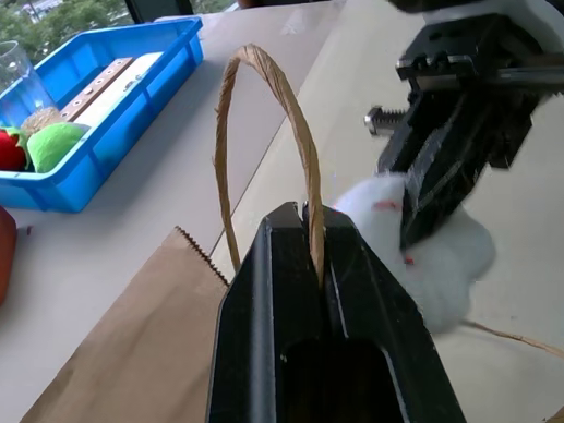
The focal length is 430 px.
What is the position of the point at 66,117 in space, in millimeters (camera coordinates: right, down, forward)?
(-268, -117, 518)

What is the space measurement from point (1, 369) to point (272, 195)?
248mm

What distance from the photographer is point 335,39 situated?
1.863 ft

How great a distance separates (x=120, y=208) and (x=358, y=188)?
32.0 cm

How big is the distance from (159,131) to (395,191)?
1.340 ft

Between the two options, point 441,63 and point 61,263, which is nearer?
point 441,63

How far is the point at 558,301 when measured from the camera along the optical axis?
25.5cm

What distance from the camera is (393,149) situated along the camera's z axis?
7.01 inches

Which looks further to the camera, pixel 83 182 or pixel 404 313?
pixel 83 182

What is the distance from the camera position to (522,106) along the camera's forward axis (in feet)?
0.555

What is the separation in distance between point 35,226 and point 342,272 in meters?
0.447

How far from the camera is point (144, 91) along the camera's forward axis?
0.501m

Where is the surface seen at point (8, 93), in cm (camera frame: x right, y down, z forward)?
(-32.9, -14.2, 49.5)

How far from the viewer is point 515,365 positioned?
23.5 centimetres

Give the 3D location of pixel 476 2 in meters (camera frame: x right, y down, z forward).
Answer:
(0.074, -0.079, 0.162)

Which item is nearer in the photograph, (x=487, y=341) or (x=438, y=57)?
(x=438, y=57)

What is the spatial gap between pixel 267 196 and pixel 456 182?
23.2cm

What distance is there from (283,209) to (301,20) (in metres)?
0.632

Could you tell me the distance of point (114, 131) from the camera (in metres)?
0.459

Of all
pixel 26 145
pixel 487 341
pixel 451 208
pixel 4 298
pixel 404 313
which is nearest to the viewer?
pixel 404 313

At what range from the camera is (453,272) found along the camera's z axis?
5.98 inches

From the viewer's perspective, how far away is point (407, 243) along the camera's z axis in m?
0.150

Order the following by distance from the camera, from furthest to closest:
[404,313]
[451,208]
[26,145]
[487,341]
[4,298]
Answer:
[26,145] → [4,298] → [487,341] → [451,208] → [404,313]
